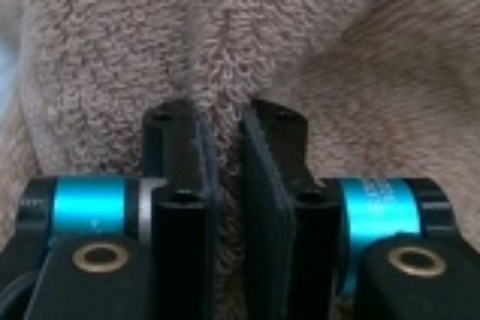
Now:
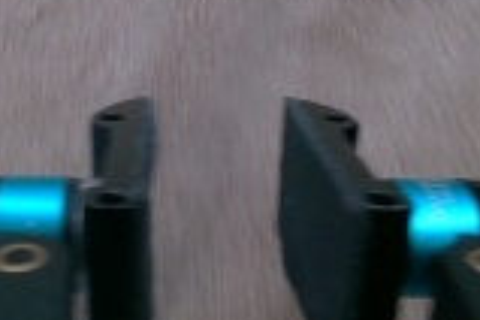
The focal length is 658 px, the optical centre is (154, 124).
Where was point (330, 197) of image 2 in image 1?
on the gripper
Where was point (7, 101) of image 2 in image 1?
hidden
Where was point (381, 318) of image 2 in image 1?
on the gripper
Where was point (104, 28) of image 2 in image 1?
out of view
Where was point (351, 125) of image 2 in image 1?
on the gripper
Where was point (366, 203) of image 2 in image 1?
on the gripper
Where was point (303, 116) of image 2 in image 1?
on the gripper
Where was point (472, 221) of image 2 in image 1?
on the gripper
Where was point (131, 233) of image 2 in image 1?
on the gripper
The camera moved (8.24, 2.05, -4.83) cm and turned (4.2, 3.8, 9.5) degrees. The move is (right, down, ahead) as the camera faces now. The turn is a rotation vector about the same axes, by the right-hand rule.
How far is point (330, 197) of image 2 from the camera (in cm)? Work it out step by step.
Same point in image 1: it moves with the camera, so can't triangulate
Depth by eye: about 8.3 cm
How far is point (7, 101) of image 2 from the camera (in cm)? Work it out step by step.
Same point in image 1: hidden, so can't triangulate
Depth by eye: about 17.5 cm
